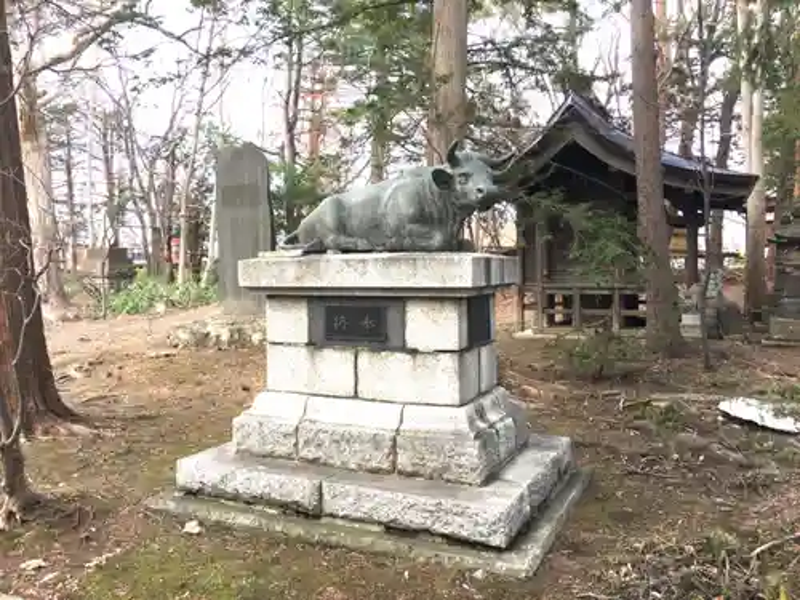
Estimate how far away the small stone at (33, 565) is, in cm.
354.4
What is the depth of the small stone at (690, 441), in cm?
577.3
